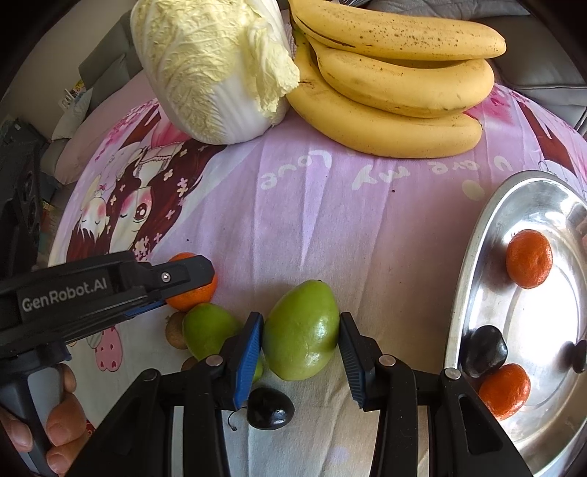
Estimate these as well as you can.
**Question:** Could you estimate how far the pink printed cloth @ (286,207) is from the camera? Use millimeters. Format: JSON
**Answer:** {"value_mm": 147}

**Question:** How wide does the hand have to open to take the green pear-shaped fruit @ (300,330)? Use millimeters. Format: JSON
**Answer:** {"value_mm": 37}

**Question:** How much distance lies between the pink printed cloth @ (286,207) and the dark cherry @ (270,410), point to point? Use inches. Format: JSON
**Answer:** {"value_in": 4.9}

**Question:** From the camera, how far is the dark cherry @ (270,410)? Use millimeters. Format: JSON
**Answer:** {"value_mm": 100}

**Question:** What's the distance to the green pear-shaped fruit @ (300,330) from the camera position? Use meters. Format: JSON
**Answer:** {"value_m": 0.099}

